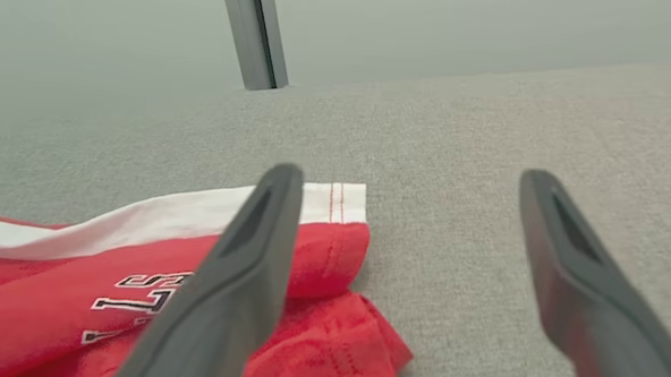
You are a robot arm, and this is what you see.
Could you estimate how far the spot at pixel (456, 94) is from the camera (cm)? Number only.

43.2

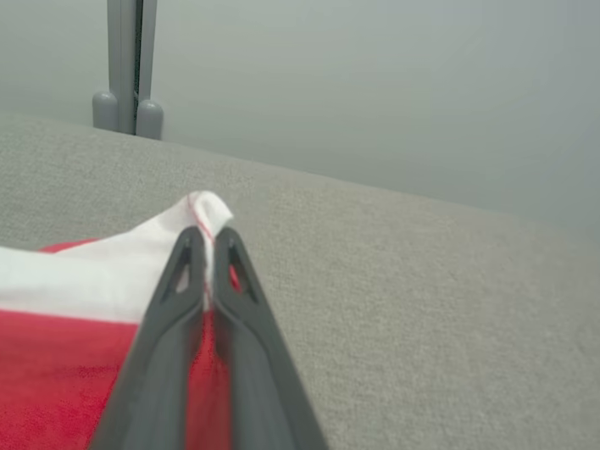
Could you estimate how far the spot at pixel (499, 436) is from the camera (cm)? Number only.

23.0

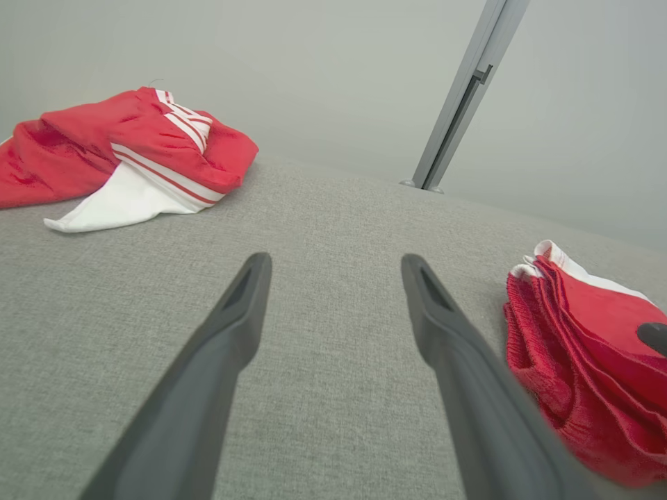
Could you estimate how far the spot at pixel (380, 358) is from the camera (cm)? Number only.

22.8

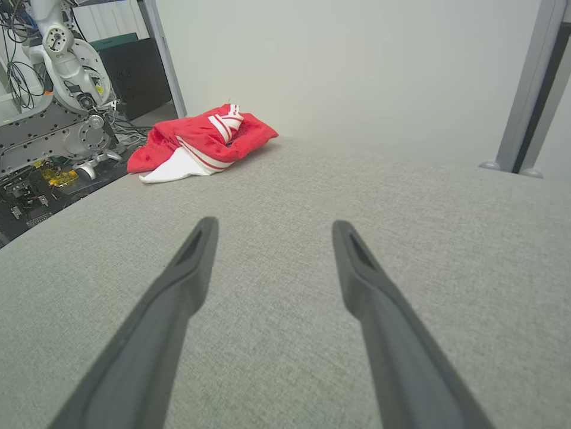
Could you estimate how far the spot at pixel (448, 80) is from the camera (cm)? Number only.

54.4

